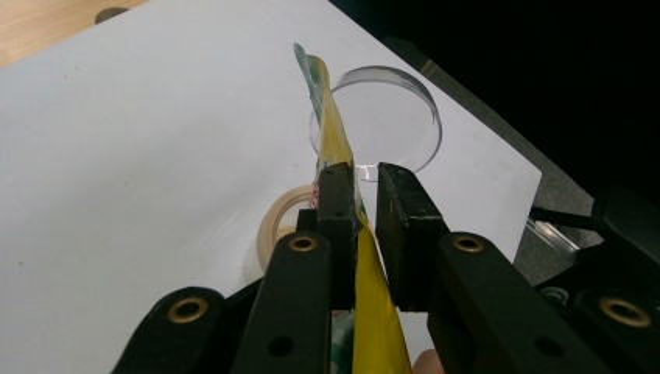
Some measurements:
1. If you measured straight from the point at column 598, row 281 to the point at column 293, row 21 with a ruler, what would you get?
Around 50.0 centimetres.
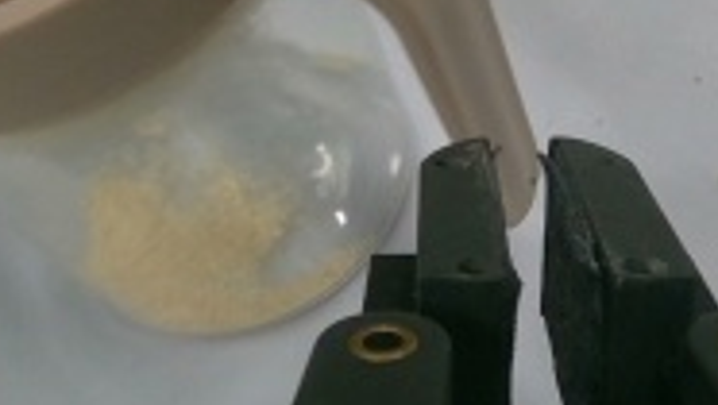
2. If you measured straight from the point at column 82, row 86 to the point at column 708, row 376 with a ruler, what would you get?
Around 8.2 centimetres.
